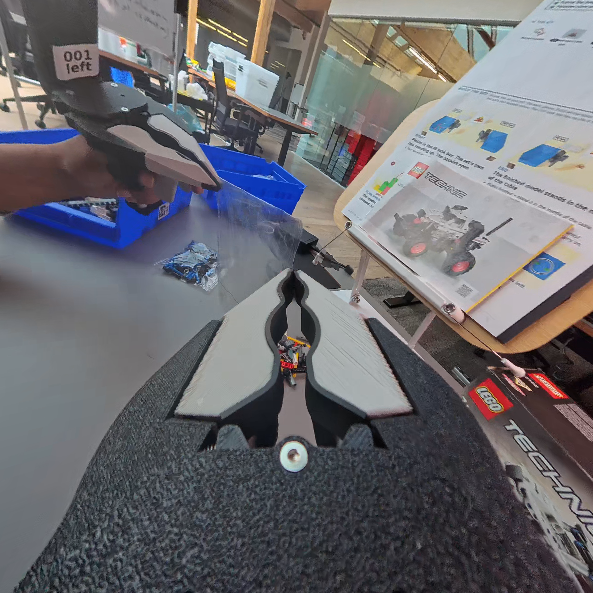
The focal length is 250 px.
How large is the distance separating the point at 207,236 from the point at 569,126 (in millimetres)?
562

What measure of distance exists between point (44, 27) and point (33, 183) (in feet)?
0.480

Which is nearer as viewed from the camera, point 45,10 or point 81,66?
point 45,10

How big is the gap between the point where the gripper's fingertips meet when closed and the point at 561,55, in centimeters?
44.4

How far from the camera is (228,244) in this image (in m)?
0.217

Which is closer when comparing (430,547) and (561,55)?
(430,547)

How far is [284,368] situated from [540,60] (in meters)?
0.504

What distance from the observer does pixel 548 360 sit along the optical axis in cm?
211.6

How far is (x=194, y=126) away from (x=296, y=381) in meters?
2.853

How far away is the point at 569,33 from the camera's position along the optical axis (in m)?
0.303

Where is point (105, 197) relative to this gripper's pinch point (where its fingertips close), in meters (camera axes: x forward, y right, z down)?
(0.149, -0.231, -0.106)

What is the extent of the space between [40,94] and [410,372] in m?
4.096

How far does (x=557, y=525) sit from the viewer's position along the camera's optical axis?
19.5 cm

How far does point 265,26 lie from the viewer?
427.6cm

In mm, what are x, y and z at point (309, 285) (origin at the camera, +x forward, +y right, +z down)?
(117, 6, -5)

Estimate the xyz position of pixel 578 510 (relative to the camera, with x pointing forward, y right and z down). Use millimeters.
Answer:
(186, 212, 160)

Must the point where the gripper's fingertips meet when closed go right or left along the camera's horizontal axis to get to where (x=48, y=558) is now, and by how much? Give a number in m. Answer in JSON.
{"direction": "left", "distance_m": 0.041}

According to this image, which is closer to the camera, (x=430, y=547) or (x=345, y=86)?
(x=430, y=547)

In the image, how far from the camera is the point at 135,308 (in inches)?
13.35

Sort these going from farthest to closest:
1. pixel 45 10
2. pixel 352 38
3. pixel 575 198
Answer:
1. pixel 352 38
2. pixel 575 198
3. pixel 45 10

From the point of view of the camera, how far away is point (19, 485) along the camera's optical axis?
7.30 inches

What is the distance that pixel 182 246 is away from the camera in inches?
19.01

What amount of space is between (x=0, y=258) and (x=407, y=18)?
5.558m

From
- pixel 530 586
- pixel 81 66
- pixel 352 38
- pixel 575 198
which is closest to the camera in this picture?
pixel 530 586

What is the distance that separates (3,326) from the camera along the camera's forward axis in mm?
266

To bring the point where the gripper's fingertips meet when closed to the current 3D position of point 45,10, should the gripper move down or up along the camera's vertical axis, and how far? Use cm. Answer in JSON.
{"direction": "up", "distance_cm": 19.4}

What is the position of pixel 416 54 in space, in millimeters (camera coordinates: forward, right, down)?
(3630, 1746, -3527)
